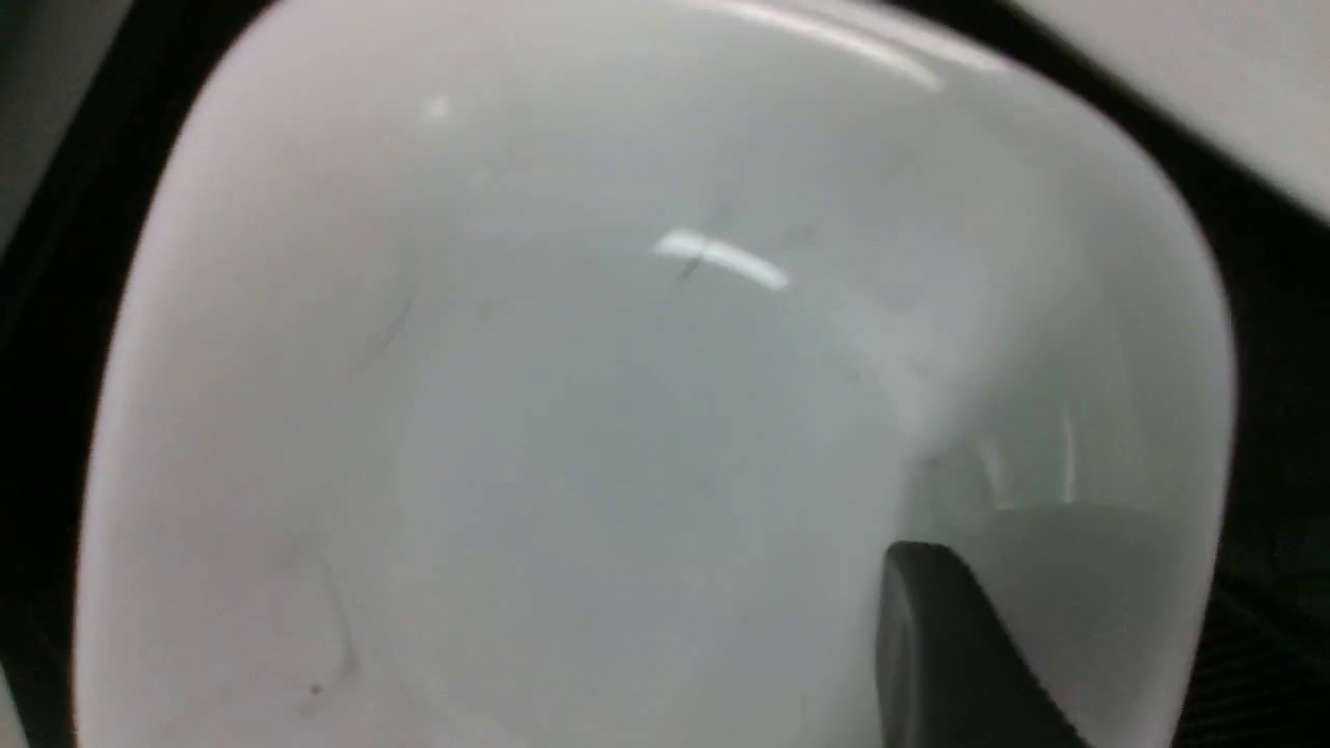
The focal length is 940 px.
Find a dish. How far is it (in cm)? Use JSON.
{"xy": [572, 416], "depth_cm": 13.7}
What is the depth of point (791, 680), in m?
0.136
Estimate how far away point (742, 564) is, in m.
0.135
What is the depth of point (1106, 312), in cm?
11.8
